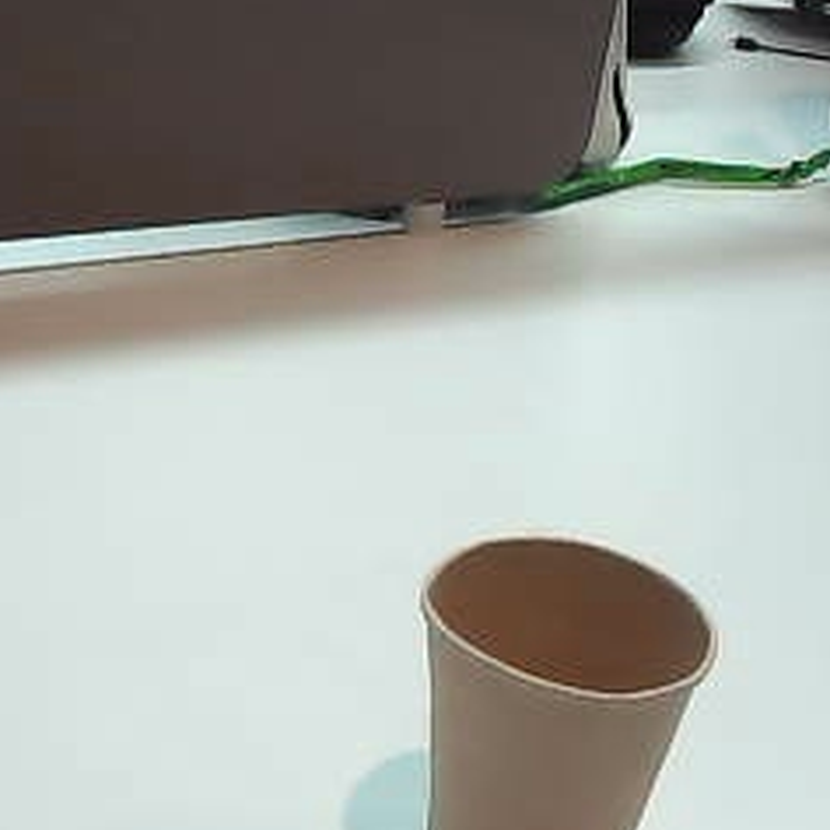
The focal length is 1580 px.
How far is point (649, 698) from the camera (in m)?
0.384
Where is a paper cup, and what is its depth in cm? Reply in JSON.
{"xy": [565, 649], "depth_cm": 45.6}
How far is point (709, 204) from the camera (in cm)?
98.5
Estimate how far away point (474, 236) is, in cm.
90.8
